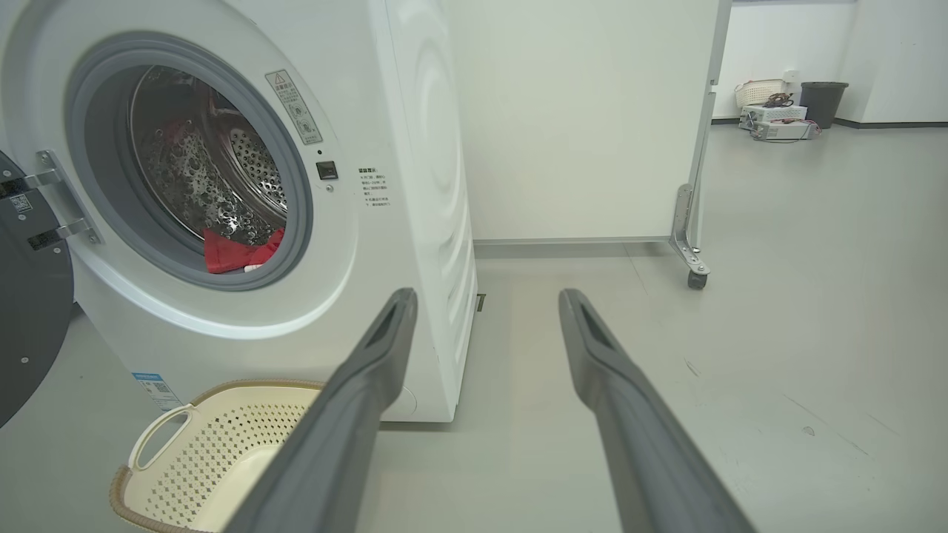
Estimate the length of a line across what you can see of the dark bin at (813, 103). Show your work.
Physical span ≈ 21.3 cm
Endpoints: (800, 102), (837, 106)
Apparent span = √((837 - 800)² + (106 - 102)²) = 37 px
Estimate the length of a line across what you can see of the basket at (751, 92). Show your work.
Physical span ≈ 29.8 cm
Endpoints: (735, 97), (782, 85)
Apparent span = √((782 - 735)² + (97 - 85)²) = 49 px
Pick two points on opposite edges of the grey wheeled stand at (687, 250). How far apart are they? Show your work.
Physical span ≈ 25.4 cm
Endpoints: (677, 194), (695, 288)
Apparent span = √((695 - 677)² + (288 - 194)²) = 96 px
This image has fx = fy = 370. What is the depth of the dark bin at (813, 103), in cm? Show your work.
Depth = focal length × physical span / apparent span = 370 × 21.3 / 37 = 213.0 cm
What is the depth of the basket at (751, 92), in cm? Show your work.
Depth = focal length × physical span / apparent span = 370 × 29.8 / 49 = 225.0 cm
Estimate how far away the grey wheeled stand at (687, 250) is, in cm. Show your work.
Depth = focal length × physical span / apparent span = 370 × 25.4 / 96 = 97.9 cm
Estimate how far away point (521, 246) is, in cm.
119.9
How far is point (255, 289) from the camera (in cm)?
52.2
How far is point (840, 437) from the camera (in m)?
0.543
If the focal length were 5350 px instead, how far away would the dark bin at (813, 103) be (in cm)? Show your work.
Depth = focal length × physical span / apparent span = 5350 × 21.3 / 37 = 3079.9 cm
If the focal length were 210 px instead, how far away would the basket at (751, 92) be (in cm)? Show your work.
Depth = focal length × physical span / apparent span = 210 × 29.8 / 49 = 127.7 cm
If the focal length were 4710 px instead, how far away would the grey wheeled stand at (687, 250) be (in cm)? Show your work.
Depth = focal length × physical span / apparent span = 4710 × 25.4 / 96 = 1246.2 cm
